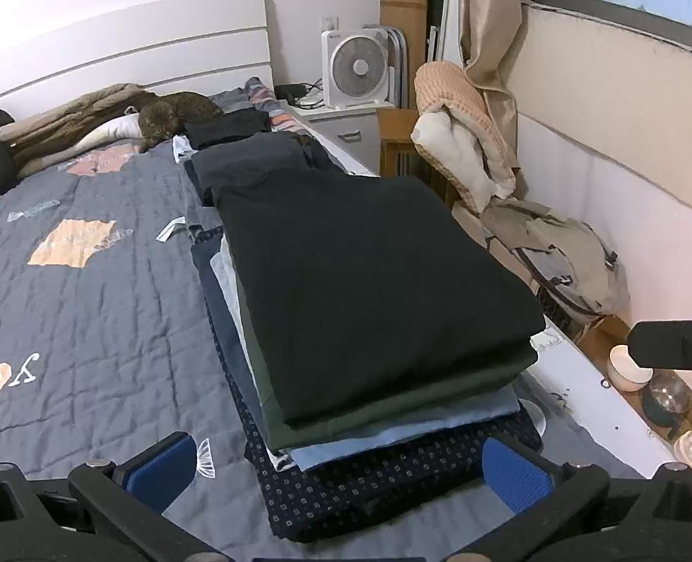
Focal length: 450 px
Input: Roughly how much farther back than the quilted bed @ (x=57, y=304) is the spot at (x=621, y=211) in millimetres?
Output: The gap is 410 mm.
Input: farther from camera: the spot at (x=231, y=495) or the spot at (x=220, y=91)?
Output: The spot at (x=220, y=91) is more distant.
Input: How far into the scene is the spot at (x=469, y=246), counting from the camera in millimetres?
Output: The depth is 430 mm.
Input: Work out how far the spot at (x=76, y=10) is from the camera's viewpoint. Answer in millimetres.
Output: Estimated at 1290 mm.
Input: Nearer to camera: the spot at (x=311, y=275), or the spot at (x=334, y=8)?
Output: The spot at (x=311, y=275).
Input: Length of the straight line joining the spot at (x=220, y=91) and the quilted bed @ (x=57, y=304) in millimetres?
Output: Around 1282 mm, point to point.
